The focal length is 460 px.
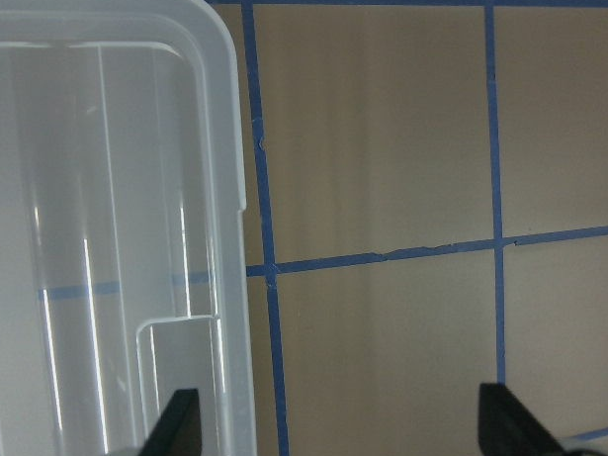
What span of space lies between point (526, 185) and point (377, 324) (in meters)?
0.210

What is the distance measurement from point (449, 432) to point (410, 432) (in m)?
0.045

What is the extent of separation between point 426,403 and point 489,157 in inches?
10.19

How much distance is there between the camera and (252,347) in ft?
1.406

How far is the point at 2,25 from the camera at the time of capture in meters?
0.220

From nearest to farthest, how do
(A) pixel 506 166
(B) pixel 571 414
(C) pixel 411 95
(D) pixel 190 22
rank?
(D) pixel 190 22, (C) pixel 411 95, (A) pixel 506 166, (B) pixel 571 414

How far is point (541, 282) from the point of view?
49.0 cm

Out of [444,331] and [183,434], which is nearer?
[183,434]

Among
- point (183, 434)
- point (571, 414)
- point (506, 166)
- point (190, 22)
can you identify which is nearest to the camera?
point (183, 434)

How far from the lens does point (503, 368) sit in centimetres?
49.2

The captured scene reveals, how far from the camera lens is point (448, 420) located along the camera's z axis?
19.04 inches

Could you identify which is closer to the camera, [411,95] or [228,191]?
[228,191]

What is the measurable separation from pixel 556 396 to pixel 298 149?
1.303 feet

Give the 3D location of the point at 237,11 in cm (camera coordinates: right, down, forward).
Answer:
(-5.6, -18.5, 39.2)

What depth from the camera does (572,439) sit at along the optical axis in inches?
20.60

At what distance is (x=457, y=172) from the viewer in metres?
0.454

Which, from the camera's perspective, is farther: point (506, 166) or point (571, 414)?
point (571, 414)

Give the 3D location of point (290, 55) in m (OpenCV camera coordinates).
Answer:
(-0.012, -0.152, 0.406)

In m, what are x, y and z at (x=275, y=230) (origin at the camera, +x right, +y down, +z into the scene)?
(-0.026, 0.003, 0.421)

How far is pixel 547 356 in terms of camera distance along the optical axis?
1.648 feet

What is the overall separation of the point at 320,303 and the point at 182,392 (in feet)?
0.986

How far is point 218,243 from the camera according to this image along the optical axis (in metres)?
0.219

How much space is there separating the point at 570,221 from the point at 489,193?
0.104 metres
